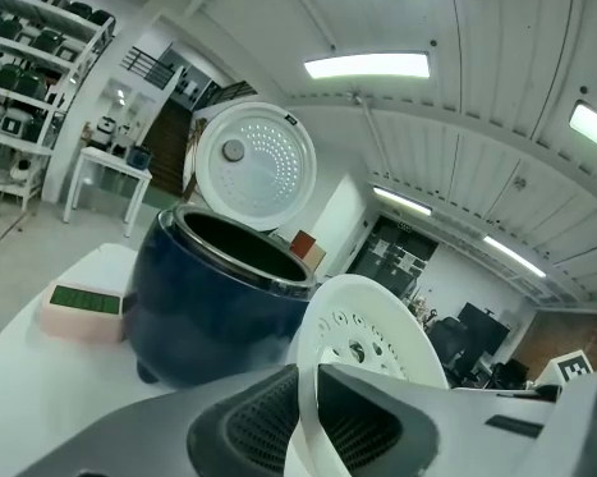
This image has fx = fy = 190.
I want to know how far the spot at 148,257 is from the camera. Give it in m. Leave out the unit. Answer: 0.179
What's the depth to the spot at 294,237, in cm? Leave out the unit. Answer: 367.3
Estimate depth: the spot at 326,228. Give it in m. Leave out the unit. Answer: 3.790
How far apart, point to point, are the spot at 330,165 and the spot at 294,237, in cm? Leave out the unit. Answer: 156.6
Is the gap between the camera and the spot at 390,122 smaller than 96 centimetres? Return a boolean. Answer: false
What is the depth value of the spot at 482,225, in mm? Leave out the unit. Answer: 2580
